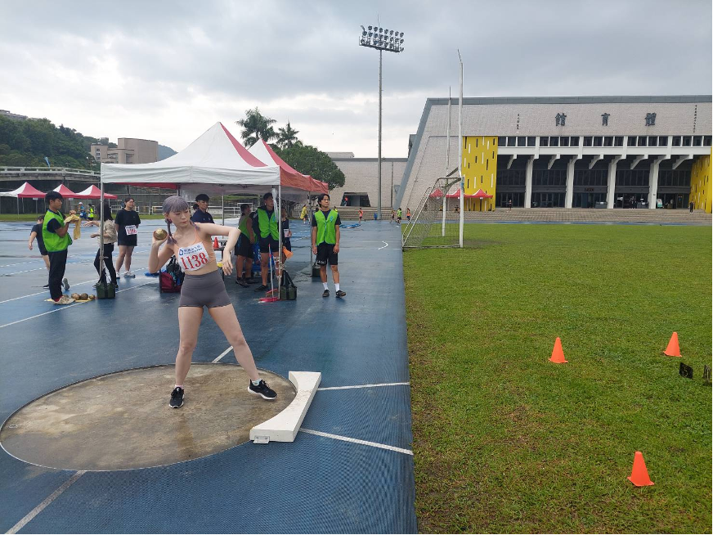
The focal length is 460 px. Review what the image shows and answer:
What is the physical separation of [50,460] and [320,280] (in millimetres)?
8460

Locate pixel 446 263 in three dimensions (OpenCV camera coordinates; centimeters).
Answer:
(293, -15, 1520)

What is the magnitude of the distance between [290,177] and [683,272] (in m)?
10.6

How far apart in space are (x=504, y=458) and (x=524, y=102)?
67.2m

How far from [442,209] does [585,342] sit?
658 inches

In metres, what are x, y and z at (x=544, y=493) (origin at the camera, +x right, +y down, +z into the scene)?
(1.25, 1.51, 3.11)

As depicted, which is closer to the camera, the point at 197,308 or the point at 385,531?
the point at 385,531

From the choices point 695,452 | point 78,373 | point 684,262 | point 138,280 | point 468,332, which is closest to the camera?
point 695,452

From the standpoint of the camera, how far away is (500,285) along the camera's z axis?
10.8 m

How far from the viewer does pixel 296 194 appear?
43.4 feet

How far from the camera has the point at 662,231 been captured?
102 ft

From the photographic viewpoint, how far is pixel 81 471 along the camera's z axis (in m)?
3.43

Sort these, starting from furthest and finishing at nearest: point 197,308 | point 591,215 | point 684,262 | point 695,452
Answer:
point 591,215 → point 684,262 → point 197,308 → point 695,452

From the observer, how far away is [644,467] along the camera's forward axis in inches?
125

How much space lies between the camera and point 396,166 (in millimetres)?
75750

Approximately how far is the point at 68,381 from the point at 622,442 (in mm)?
5506

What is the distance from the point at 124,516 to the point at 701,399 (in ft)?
16.4

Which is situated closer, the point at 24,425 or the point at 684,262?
the point at 24,425

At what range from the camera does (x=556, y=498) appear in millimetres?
3057

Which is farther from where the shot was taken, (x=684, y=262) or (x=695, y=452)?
(x=684, y=262)

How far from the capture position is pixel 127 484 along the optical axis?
3273 mm

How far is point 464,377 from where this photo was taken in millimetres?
5156

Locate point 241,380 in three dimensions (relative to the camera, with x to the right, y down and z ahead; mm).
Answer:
(-1278, 1260, 5168)
